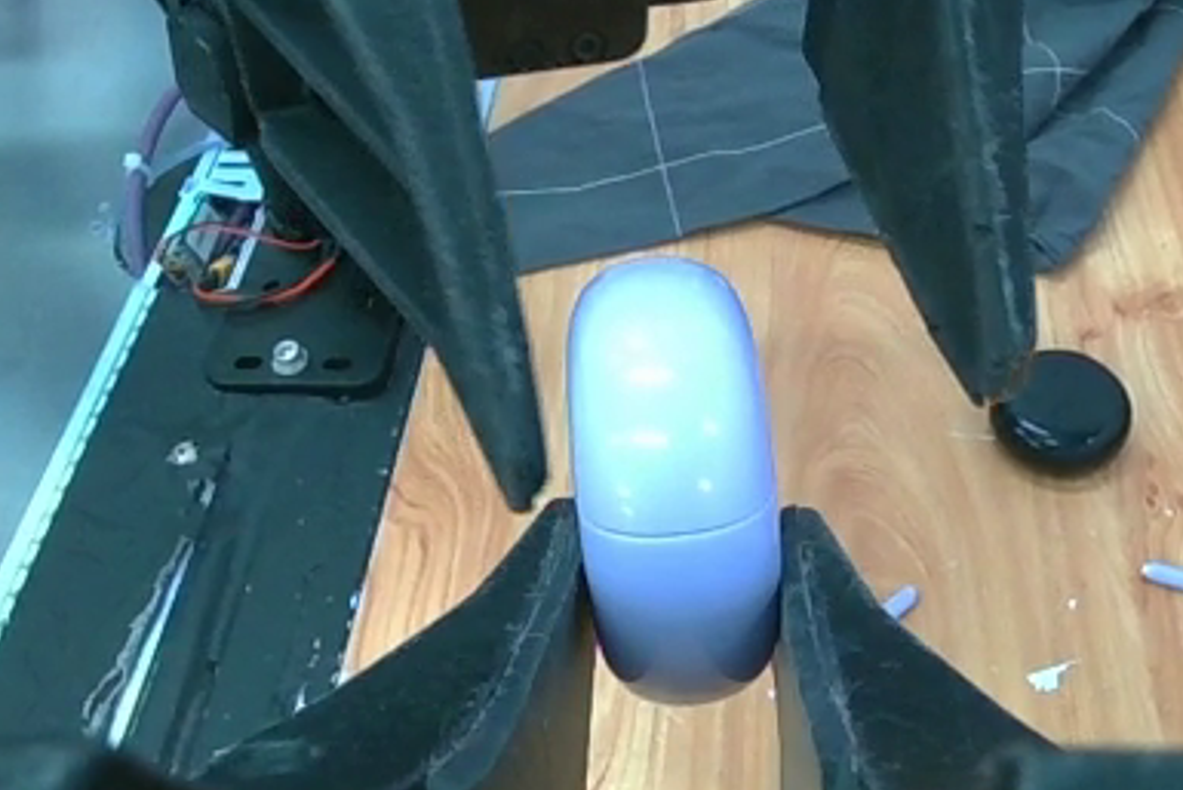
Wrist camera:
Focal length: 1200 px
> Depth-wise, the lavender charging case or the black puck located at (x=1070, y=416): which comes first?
The lavender charging case is closest.
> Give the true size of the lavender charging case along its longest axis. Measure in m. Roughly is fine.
Estimated 0.05 metres.
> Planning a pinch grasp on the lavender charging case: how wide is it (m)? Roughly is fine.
Around 0.02 metres across.
